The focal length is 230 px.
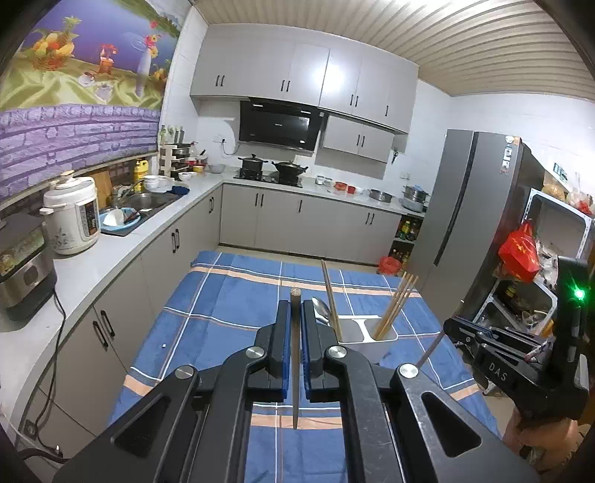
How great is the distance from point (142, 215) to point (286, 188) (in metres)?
1.49

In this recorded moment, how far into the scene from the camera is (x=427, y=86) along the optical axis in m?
2.19

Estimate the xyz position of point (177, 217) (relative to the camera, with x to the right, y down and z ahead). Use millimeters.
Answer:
(-680, -171, 1173)

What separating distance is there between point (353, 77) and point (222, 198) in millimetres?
1941

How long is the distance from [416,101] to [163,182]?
10.326ft

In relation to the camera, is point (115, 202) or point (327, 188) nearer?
point (115, 202)

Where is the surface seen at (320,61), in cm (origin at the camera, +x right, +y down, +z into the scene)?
(25.2, -197.2, 180.8)

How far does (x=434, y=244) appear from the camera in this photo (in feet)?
6.03

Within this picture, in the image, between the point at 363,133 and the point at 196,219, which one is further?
the point at 363,133

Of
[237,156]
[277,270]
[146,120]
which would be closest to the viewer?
[277,270]

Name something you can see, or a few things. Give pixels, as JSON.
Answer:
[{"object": "single chopstick", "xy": [296, 357]}]

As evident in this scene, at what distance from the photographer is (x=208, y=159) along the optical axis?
2.56 metres

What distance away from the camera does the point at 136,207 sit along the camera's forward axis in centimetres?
113.4

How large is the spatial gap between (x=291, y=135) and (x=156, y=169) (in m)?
1.49

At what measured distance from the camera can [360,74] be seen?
187.9 centimetres

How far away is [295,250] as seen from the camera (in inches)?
101.75

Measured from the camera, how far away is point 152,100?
4.084ft

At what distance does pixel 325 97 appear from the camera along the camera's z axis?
200.4 centimetres
